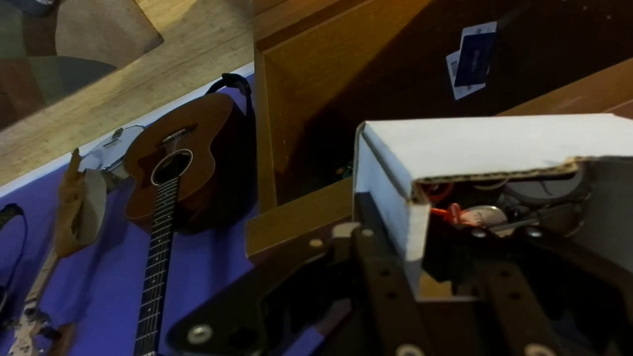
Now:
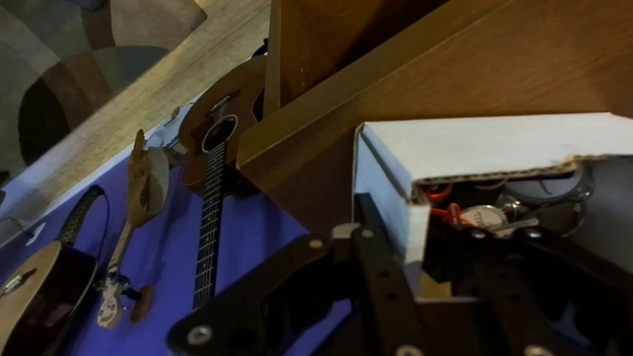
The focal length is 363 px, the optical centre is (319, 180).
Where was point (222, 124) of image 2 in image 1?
[175, 157]
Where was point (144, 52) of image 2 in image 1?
[88, 66]
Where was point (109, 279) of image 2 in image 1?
[24, 316]
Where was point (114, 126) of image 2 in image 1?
[40, 138]
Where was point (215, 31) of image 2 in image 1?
[171, 56]
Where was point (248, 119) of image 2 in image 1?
[205, 157]
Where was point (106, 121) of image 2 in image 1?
[31, 132]
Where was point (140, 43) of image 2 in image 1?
[85, 56]
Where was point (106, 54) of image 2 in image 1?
[43, 62]
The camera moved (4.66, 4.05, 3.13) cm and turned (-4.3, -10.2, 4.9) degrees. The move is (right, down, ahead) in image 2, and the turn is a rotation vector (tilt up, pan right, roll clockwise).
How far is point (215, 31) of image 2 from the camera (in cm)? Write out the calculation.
Match in image 1: (171, 56)
Lens distortion: small
Without the rotation = (171, 56) rotated by (4.3, 10.2, -4.9) degrees = (228, 43)
Disparity in x = 228 - 215 = 13 px
Pixels from centre = 228 - 319 = -91 px
Depth = (focal length * move right - pixels from centre * move ahead) / disparity = (363 * 4.66 - (-91) * 3.13) / 13 = (1691.58 - (-284.83)) / 13 = 1976.41 / 13 = 152.0 cm
